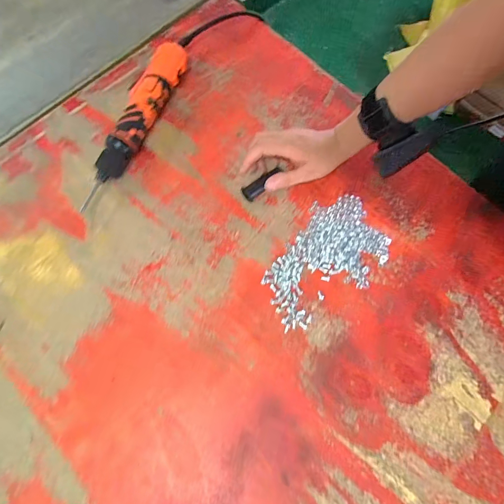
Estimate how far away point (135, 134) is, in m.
0.416
